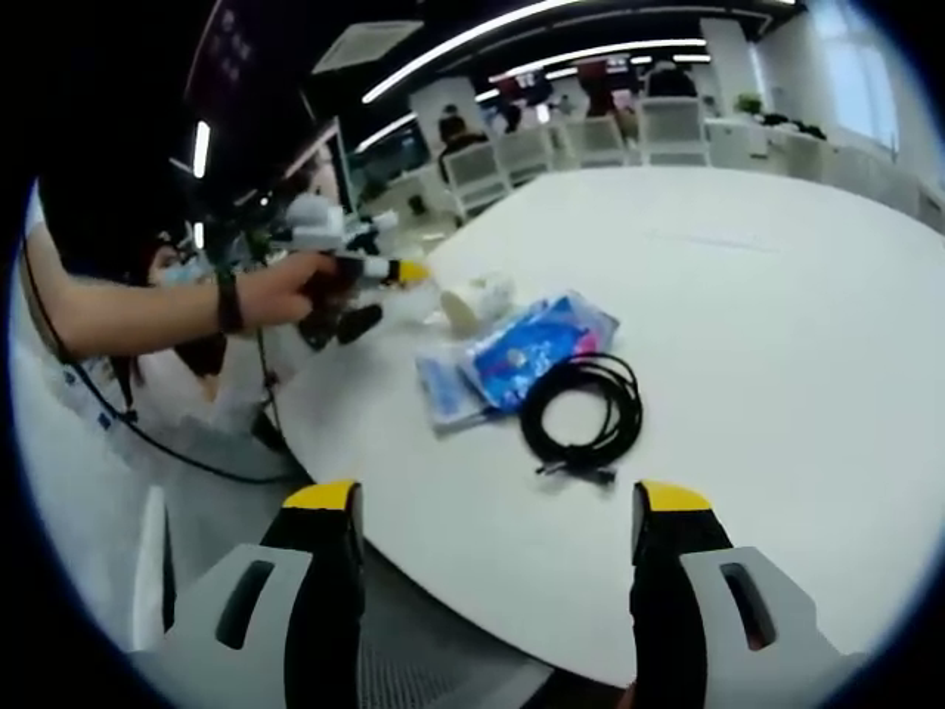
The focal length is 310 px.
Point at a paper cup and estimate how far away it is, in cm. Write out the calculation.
Location: (480, 302)
Edge pixels: (471, 280), (488, 324)
Span in pixels = √((488 - 471)² + (324 - 280)²) = 47 px
Real span ≈ 6.0 cm
Depth = focal length × real span / span in pixels = 310 × 6.0 / 47 = 39.6 cm
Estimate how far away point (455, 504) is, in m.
0.24
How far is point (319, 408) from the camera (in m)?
0.41
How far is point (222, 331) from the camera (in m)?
0.25
